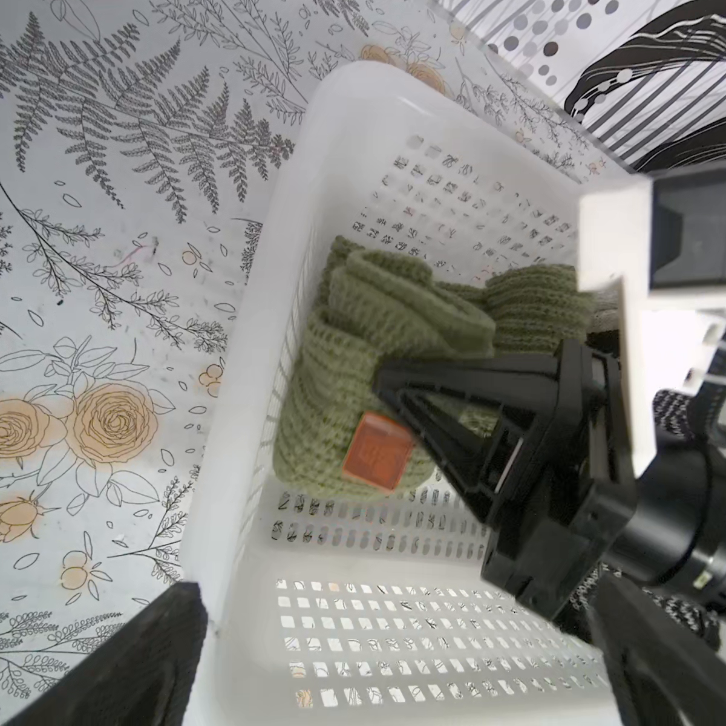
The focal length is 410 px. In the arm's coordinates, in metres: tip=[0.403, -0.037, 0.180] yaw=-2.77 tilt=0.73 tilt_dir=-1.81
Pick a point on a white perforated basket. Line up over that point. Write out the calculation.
White perforated basket: at (363, 626)
Going straight down, the gripper lands at: (260, 484)
Error right in the image ≈ 0.049 m
Error up in the image ≈ -0.068 m
Image right, in the arm's axes = (cos(yaw), sin(yaw)) = (cos(-2.77), sin(-2.77)) = (-0.932, -0.363)
Image up, in the arm's axes = (-sin(yaw), cos(yaw)) = (0.363, -0.932)
Move = error right × image right + error up × image up = 0.049 × (-0.932, -0.363) + (-0.068) × (0.363, -0.932) = (-0.070, 0.046) m
New position = tip + move = (0.403, -0.037) + (-0.070, 0.046) = (0.333, 0.009) m
Distance to move = √((-0.070)² + 0.046²) = 0.084 m
Lined up already (within 0.02 m)? 0.084 ≥ 0.02, so no
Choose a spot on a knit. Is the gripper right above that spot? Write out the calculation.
Knit: at (383, 313)
Going straight down, the gripper lands at: (260, 484)
Error right in the image ≈ 0.037 m
Error up in the image ≈ 0.084 m
Image right, in the arm's axes = (cos(yaw), sin(yaw)) = (cos(-2.77), sin(-2.77)) = (-0.932, -0.363)
Image up, in the arm's axes = (-sin(yaw), cos(yaw)) = (0.363, -0.932)
Move = error right × image right + error up × image up = 0.037 × (-0.932, -0.363) + 0.084 × (0.363, -0.932) = (-0.004, -0.092) m
New position = tip + move = (0.403, -0.037) + (-0.004, -0.092) = (0.399, -0.129) m
Distance to move = √((-0.004)² + (-0.092)²) = 0.092 m
Lined up (within 0.02 m)? 0.092 ≥ 0.02, so no
